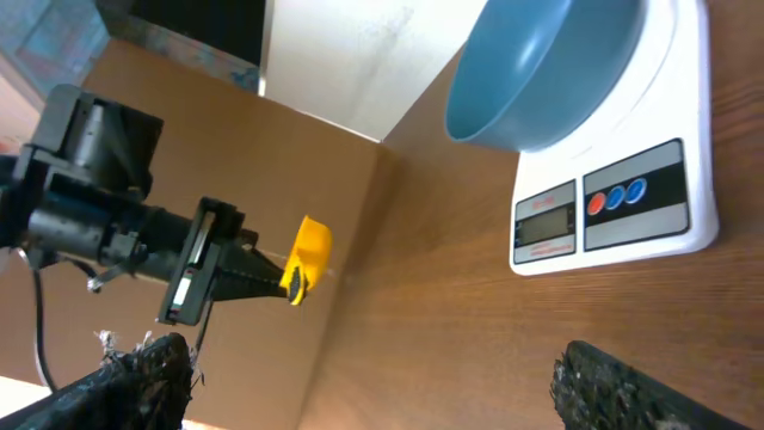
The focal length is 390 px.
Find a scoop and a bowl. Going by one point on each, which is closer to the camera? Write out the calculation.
Scoop: at (308, 258), depth ≈ 31.1 cm
Bowl: at (549, 60), depth ≈ 21.8 cm
Comparison: 21.8 < 31.1
Answer: bowl
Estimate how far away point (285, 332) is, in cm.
93.9
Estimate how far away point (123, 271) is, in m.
0.29
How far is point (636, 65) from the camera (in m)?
0.24
